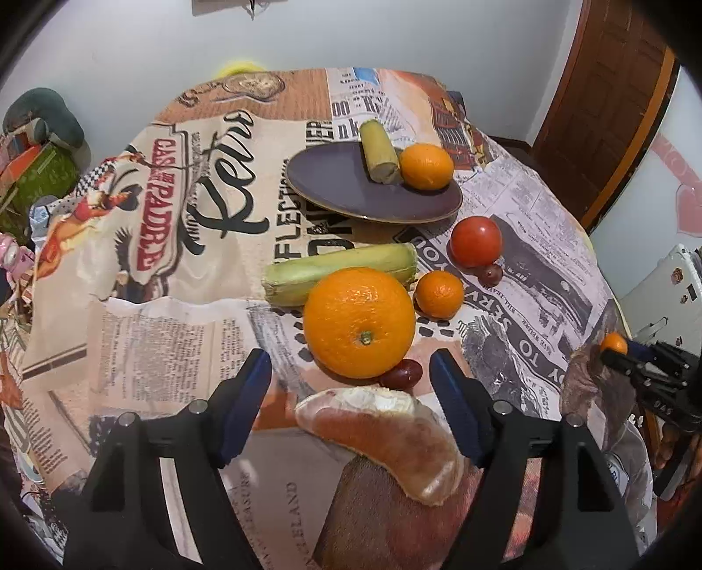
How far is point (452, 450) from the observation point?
123 mm

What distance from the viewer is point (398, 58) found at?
101.3cm

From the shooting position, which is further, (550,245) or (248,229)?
(550,245)

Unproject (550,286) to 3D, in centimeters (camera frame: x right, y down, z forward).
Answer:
(21.4, 0.4, 23.2)

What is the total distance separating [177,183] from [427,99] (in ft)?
1.524

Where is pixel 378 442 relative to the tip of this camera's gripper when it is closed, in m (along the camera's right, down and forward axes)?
(0.015, 0.055, 0.002)

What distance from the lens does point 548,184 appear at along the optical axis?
1518 mm

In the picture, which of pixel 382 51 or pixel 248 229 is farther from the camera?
pixel 382 51

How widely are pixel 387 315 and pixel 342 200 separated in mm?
153

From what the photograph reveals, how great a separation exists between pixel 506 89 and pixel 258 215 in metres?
1.979

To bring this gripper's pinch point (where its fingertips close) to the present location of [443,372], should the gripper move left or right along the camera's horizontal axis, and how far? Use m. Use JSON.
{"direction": "right", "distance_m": 0.036}

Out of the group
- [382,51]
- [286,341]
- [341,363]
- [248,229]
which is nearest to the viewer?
[341,363]

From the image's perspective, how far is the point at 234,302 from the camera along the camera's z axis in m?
0.195

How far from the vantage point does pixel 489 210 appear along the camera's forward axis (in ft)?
0.947

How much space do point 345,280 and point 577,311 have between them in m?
0.260

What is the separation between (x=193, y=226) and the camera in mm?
226

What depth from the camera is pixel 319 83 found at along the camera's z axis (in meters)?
0.449

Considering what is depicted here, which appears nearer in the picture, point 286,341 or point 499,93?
point 286,341

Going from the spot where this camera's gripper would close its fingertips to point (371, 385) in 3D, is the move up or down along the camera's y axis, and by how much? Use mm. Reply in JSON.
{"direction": "down", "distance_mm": 33}

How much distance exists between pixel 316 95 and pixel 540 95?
205.8 cm

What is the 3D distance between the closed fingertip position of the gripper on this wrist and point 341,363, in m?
0.017

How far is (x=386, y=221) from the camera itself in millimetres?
217

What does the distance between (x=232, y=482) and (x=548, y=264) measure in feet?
1.157

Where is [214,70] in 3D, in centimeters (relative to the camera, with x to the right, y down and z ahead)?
(-61.2, -94.8, 80.4)

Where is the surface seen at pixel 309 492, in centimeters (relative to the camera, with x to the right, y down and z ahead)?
(-2.4, 11.8, 11.7)

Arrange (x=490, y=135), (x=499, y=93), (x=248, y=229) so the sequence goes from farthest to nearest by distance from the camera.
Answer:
(x=490, y=135) → (x=499, y=93) → (x=248, y=229)

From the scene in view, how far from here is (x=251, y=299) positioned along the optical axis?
197mm
